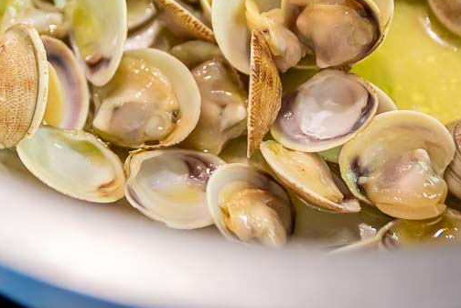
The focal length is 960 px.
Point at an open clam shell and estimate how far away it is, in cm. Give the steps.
Position in the image: (12, 86)
Edge pixels: (1, 147), (22, 24)
Apparent size = sqrt((22 - 1)**2 + (147 - 24)**2) = 125 px
Physical size ~ 2.5 cm
Depth = focal length * physical size / apparent size = 960 * 2.5 / 125 = 19.2 cm
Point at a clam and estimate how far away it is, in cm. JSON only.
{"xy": [98, 20], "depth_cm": 21.7}
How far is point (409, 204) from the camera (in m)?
0.193
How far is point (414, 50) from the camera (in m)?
0.229
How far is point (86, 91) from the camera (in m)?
0.212
